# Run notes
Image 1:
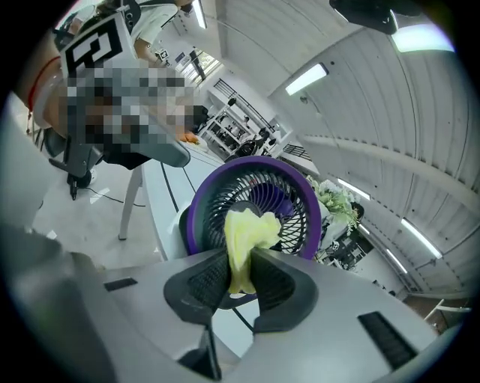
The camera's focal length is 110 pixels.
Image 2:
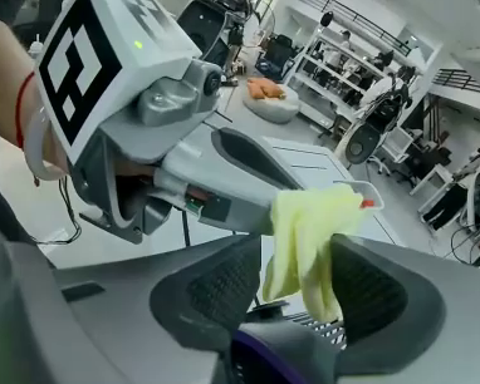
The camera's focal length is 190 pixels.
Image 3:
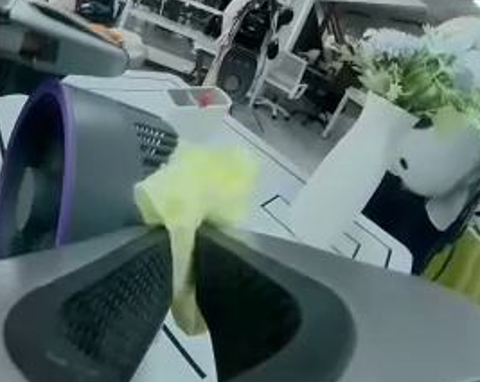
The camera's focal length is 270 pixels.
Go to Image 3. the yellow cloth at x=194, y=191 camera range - 0.11 m
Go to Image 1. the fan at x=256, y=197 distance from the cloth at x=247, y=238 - 0.06 m
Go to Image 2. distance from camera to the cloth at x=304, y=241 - 0.09 m
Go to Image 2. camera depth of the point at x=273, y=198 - 0.12 m
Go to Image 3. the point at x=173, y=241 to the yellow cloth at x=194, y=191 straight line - 0.02 m
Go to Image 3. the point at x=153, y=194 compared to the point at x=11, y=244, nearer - the point at x=153, y=194
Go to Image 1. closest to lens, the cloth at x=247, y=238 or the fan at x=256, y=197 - the cloth
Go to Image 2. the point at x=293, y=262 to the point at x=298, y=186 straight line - 0.06 m
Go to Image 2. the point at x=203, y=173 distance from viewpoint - 0.11 m
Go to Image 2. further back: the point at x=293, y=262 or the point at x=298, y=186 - the point at x=298, y=186
